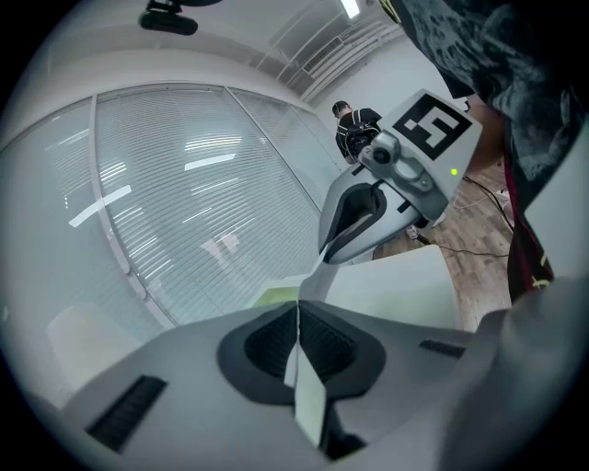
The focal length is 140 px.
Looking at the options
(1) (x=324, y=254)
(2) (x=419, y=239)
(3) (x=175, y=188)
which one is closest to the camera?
(1) (x=324, y=254)

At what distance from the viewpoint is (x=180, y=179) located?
41.5 cm

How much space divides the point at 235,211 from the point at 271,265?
0.919 ft

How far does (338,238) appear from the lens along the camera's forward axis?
0.439 feet

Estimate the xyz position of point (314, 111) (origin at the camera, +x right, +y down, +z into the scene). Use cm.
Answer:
(30.2, -208.1, 186.2)

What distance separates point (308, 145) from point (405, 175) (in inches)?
52.72

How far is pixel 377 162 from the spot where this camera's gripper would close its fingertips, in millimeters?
144

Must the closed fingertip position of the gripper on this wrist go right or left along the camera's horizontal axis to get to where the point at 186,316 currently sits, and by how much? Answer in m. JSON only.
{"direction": "left", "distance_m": 0.354}

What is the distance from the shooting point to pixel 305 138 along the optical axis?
1.187 m

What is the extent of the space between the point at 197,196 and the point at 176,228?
14.8 centimetres

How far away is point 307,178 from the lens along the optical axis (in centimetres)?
95.7

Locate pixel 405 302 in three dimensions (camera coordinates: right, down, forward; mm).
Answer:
(191, 117, 192)

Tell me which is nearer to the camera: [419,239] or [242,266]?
[242,266]

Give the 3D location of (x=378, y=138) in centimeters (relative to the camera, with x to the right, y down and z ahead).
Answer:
(7.6, -9.0, 10.2)

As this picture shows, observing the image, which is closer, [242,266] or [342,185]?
[342,185]

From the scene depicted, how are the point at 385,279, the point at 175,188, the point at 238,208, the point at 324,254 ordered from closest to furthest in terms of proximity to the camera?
the point at 324,254 → the point at 385,279 → the point at 175,188 → the point at 238,208

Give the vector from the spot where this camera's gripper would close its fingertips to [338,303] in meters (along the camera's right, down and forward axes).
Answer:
(0.084, 0.095, 0.170)

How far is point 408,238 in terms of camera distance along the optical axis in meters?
1.146

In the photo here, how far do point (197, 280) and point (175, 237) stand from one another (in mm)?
159

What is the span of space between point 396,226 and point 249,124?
3.385 feet

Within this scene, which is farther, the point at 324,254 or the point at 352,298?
the point at 352,298

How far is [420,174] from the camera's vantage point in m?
0.092

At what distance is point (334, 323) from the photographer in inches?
2.61

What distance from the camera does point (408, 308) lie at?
0.592 ft

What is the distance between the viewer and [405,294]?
0.202 meters

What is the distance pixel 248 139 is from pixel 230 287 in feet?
2.610

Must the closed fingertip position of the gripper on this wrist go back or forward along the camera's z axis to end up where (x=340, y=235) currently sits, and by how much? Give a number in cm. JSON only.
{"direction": "forward", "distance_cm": 2.7}
